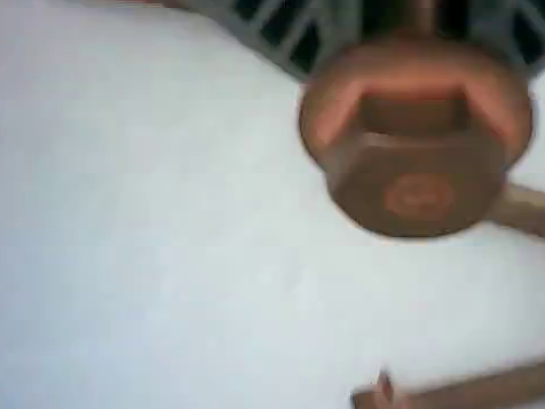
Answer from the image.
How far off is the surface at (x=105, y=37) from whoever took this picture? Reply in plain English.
It's roughly 9.5 inches from the lens.
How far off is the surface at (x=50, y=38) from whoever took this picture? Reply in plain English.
It's roughly 9.6 inches from the lens.
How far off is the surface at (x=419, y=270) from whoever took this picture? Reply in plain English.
It's roughly 9.3 inches from the lens.
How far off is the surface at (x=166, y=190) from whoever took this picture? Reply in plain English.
It's roughly 9.6 inches from the lens.
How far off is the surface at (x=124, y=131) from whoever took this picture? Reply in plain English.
It's roughly 9.6 inches from the lens.
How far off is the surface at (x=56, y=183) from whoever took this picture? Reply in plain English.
It's roughly 9.8 inches from the lens.
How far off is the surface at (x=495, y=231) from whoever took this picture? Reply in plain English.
I'd estimate 9.2 inches.
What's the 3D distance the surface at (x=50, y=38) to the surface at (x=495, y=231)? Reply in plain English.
Around 8.8 inches, point to point.
